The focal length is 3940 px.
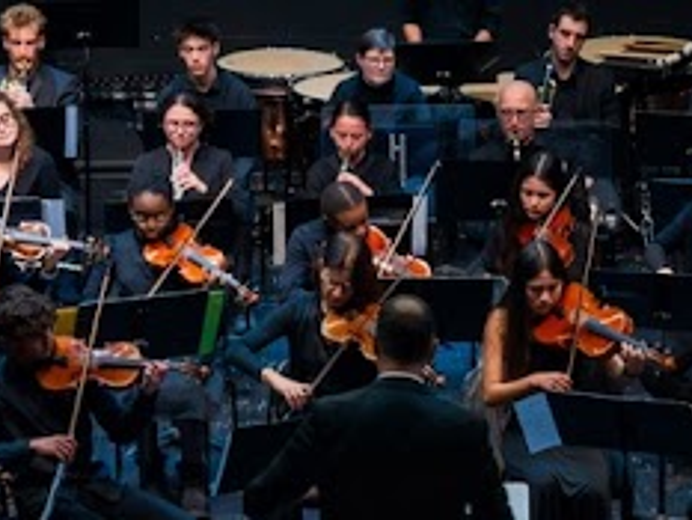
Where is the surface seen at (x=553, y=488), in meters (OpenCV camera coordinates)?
(0.51, 0.56, 9.72)

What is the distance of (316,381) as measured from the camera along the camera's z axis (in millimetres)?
10312

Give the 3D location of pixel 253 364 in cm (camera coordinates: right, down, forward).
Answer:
(-24, 27, 1035)

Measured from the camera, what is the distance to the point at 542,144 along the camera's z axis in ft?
42.4

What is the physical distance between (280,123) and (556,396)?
4432 mm

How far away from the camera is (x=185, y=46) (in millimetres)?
13526

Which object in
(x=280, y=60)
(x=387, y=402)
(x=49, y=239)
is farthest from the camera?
(x=280, y=60)

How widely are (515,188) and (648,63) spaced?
2.77 m

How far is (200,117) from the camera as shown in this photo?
1263 centimetres

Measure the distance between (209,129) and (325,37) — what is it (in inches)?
151

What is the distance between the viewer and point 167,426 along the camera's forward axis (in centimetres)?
1132

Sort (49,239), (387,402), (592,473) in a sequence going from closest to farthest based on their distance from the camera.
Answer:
(387,402) < (592,473) < (49,239)

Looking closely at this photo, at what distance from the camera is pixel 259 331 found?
34.5 feet

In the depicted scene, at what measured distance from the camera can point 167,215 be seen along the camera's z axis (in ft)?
37.7

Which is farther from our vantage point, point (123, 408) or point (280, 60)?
point (280, 60)

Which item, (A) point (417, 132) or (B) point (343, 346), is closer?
(B) point (343, 346)

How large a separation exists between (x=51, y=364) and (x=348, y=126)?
2.97 metres

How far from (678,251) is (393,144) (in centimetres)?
154

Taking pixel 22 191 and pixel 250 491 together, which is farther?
pixel 22 191

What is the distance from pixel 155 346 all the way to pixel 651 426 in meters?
1.62

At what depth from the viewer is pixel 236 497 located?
10.4 m

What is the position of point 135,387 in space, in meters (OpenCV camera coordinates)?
(-0.54, 0.33, 10.10)

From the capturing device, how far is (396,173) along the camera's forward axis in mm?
12880
